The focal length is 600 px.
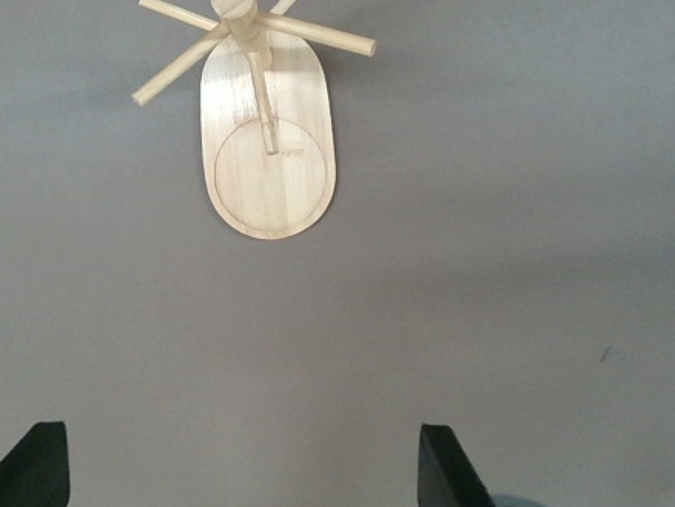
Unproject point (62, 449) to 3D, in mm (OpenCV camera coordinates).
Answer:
(-68, 48, 142)

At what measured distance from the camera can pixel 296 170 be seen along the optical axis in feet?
2.052

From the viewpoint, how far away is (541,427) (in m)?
0.714

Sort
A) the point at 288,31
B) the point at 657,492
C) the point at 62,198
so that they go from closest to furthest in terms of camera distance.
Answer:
the point at 288,31, the point at 62,198, the point at 657,492

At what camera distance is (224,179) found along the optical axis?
2.039 ft

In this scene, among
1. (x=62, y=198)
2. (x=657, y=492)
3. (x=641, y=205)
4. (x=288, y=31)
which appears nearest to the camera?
(x=288, y=31)

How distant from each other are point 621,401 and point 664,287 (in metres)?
0.138

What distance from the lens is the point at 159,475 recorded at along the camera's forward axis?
693 millimetres

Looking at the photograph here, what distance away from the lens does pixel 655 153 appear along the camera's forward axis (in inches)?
26.03

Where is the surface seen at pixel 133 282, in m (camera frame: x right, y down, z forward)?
(-0.227, 0.032, 0.646)

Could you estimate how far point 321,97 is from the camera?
2.009ft

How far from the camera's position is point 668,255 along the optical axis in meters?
0.684

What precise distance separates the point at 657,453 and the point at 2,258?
2.557 feet

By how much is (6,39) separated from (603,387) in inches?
29.78

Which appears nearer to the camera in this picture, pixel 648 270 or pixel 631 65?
pixel 631 65

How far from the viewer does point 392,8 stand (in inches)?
24.06

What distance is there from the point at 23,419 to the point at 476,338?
530mm

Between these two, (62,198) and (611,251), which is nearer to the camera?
(62,198)

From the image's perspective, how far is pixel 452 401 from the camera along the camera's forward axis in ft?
2.298

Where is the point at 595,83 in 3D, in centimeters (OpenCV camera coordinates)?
(26.7, -17.7, 64.2)

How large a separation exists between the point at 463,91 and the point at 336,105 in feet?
0.435

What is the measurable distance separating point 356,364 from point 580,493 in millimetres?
309

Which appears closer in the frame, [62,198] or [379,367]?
[62,198]
